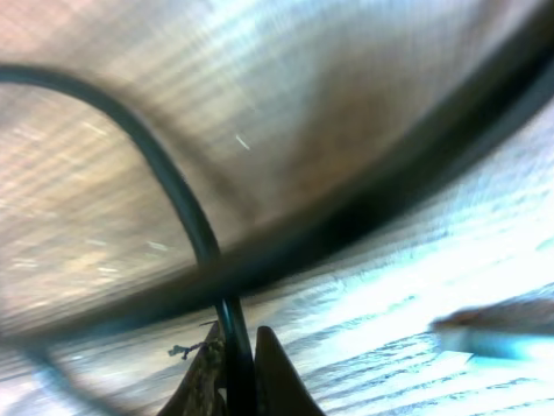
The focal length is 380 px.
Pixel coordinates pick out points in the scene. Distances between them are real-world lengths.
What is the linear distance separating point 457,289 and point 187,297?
76 millimetres

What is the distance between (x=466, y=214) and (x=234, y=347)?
0.202 ft

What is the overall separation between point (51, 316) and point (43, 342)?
0.01m

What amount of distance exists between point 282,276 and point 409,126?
5.2 cm

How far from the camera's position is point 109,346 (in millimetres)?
132

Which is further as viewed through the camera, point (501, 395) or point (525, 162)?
point (501, 395)

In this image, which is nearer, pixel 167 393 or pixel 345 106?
pixel 345 106

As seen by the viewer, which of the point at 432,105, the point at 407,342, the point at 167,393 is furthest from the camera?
the point at 167,393

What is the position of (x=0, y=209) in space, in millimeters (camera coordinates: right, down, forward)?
(-92, 0, 118)

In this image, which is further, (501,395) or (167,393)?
(167,393)

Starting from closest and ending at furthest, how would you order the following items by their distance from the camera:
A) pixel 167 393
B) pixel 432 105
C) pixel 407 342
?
pixel 432 105
pixel 407 342
pixel 167 393

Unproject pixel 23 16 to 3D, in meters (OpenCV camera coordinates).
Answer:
(-0.066, -0.050, 0.093)

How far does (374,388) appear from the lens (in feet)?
0.38

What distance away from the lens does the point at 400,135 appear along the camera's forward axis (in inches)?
3.46

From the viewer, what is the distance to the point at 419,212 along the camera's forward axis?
0.308 ft

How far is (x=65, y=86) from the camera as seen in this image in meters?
0.10

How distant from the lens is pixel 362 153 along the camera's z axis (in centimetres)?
9.1

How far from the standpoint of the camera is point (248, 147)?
0.10 meters

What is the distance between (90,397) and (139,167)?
103 millimetres

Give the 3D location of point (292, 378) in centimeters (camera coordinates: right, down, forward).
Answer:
(0.3, 3.0, 6.7)

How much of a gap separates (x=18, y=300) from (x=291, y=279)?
104 millimetres

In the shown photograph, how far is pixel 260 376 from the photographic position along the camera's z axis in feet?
0.22

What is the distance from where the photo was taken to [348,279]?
0.341 ft
